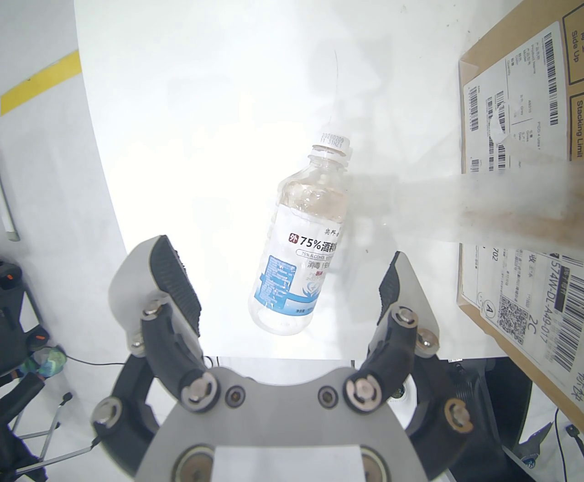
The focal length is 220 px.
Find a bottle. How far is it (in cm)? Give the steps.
Pixel: (305, 231)
Endpoints: (277, 334), (330, 133)
Size in pixels = sqrt((330 - 277)^2 + (334 - 133)^2) = 208 px
True size: about 17.3 cm
Distance from the camera = focal length * true size / size in pixels = 220 * 17.3 / 208 = 18.3 cm
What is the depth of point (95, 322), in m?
1.189
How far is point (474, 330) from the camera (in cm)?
23.1
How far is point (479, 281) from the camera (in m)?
0.185
